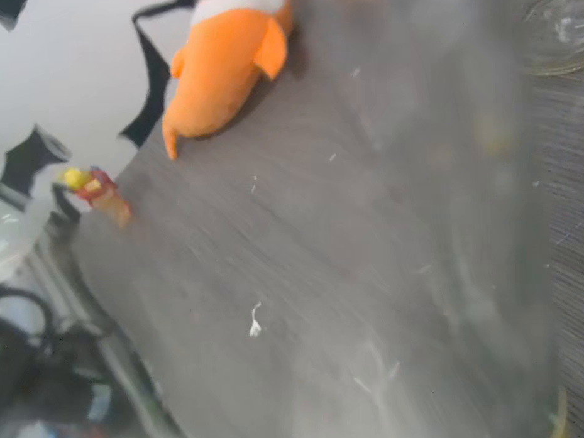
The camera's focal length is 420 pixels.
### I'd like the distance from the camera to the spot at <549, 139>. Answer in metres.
0.250 metres.

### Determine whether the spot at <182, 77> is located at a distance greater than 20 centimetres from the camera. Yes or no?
Yes.

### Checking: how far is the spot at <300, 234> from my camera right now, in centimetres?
31.3 centimetres.

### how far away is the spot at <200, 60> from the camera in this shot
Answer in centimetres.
40.3 centimetres.

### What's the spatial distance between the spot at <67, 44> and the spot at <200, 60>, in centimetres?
19.7 centimetres.

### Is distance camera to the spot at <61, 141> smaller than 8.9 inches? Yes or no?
No.

